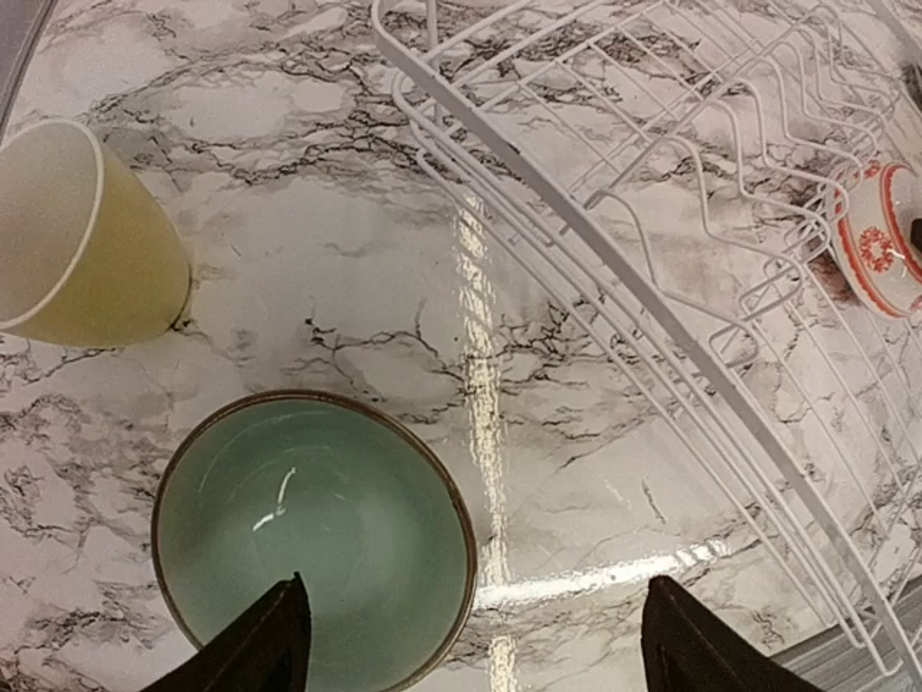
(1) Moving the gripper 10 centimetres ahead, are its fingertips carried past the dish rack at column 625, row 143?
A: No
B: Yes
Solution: A
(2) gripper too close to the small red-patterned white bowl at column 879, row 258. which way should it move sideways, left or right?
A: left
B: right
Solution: A
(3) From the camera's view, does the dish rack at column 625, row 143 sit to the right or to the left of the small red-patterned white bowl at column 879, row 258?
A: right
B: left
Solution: B
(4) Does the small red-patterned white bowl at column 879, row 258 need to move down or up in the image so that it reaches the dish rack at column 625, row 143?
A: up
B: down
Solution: A
